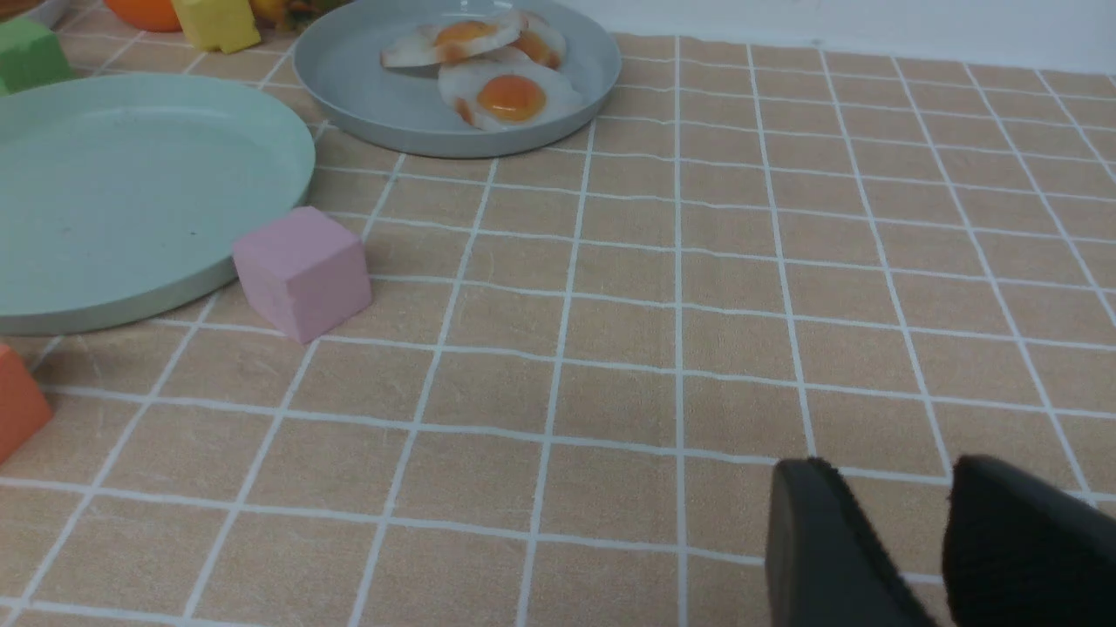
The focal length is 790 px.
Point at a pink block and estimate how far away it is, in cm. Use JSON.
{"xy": [302, 271], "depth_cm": 29.1}
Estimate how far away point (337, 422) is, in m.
0.283
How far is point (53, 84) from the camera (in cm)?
40.2
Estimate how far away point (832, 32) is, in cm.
53.1
